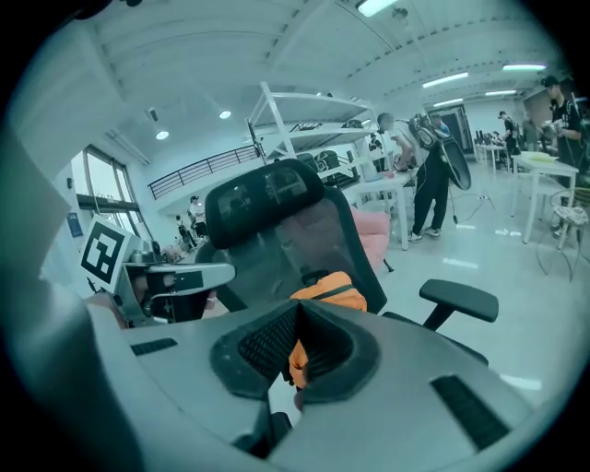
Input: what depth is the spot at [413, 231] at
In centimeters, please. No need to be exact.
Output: 134 cm
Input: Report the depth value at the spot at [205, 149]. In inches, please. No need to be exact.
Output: 216 in
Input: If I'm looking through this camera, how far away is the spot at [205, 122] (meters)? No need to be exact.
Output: 4.52 m
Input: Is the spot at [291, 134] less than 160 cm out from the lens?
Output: Yes
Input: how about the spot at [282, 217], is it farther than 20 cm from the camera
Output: Yes
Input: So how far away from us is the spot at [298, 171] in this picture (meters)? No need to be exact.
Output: 0.40 m
